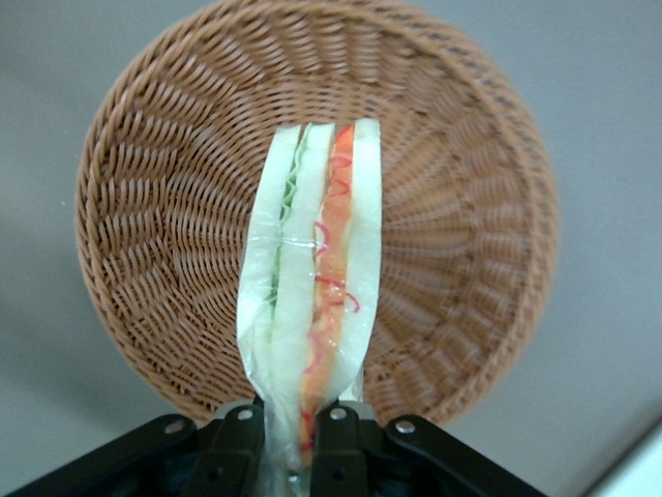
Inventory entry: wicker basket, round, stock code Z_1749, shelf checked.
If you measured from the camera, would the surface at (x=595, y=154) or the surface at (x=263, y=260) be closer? surface at (x=263, y=260)
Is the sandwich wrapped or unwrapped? Wrapped in clear plastic
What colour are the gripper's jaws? Black
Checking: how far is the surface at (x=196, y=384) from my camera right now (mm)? 287
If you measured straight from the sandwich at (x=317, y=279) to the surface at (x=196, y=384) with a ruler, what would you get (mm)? 187
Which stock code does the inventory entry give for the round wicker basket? Z_1749
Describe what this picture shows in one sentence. A black gripper holds a sandwich in clear wrapping above a round woven wicker basket on a grey surface.
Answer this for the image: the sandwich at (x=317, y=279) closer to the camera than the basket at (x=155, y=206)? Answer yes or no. Yes
